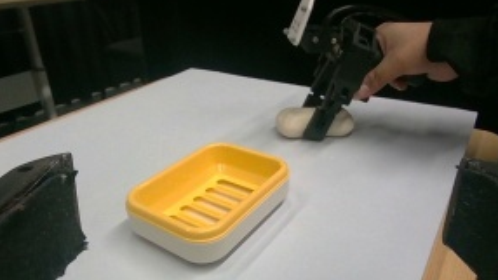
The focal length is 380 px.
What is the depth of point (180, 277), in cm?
26.9
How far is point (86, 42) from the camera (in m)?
2.48
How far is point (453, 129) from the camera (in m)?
0.47
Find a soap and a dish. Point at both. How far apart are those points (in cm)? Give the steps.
Soap: at (288, 122), depth ~ 45.4 cm
Dish: at (209, 197), depth ~ 33.9 cm
Offset across the image ~ 11.8 cm
Depth offset = 45.4 - 33.9 = 11.5 cm
Straight-line distance = sqrt(offset across the image**2 + depth offset**2) = sqrt(11.8**2 + 11.5**2) = 16.5 cm
